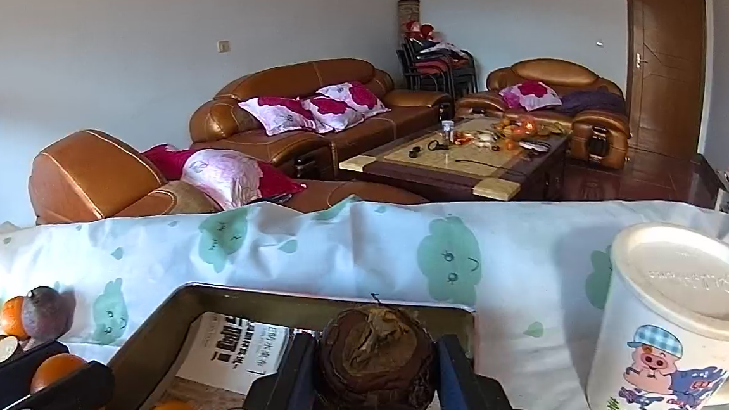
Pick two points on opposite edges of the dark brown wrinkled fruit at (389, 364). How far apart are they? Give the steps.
Physical size ~ 3.3 cm
Opposite edges: (318, 360), (433, 367)
Apparent size = sqrt((433 - 318)**2 + (367 - 360)**2) = 115 px
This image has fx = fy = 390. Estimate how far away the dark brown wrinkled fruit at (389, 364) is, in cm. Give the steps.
Distance = focal length * physical size / apparent size = 390 * 3.3 / 115 = 11.2 cm
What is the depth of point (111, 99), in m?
1.93
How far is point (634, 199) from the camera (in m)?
2.39
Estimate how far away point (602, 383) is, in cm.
17.7
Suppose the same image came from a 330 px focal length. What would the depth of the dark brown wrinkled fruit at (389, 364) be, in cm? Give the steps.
Distance = focal length * physical size / apparent size = 330 * 3.3 / 115 = 9.5 cm
